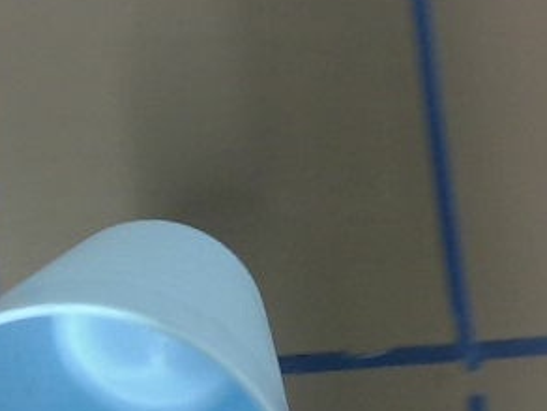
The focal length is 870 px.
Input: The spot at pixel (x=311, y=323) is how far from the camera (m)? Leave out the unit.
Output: 0.441
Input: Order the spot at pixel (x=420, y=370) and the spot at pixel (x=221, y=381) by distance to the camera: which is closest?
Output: spot at pixel (x=221, y=381)
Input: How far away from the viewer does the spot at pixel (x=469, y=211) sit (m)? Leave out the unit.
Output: 0.460
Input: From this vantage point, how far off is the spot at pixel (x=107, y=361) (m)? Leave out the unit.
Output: 0.246
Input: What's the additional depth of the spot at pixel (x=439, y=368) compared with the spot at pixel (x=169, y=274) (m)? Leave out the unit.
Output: 0.270
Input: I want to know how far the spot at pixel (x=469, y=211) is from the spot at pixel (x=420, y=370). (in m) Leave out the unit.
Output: 0.086
